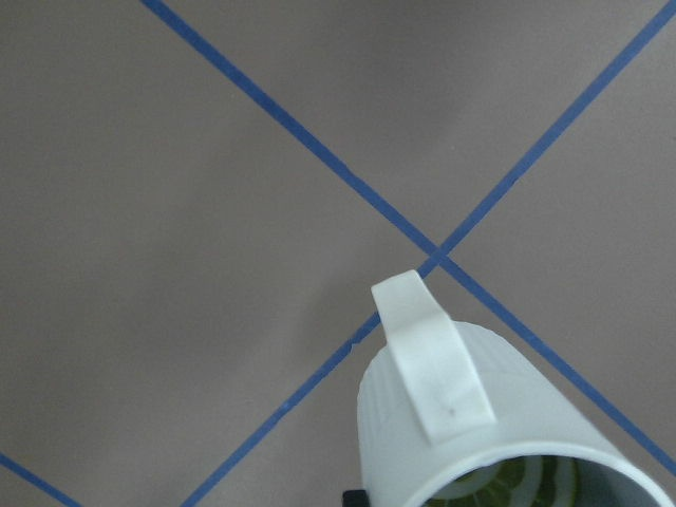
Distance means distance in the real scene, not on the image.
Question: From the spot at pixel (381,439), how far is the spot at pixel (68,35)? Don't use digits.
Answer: thirty-five centimetres

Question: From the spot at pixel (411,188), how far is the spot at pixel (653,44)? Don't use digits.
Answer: twenty centimetres

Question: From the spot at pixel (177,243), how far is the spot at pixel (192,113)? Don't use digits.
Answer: ten centimetres

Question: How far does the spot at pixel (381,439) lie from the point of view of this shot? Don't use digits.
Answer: sixteen centimetres

